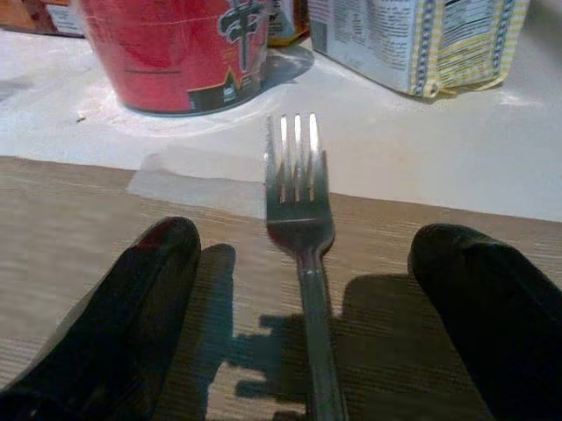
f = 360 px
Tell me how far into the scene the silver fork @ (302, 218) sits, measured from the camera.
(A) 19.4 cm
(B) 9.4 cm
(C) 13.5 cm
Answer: C
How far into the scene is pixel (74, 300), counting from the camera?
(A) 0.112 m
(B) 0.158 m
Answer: A
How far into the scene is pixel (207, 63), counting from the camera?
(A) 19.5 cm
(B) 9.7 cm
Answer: A
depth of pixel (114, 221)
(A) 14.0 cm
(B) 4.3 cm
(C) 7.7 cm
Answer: A
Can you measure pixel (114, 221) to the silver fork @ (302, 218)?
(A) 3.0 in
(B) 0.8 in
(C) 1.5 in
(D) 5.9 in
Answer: A
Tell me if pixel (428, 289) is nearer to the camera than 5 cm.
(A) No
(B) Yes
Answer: A
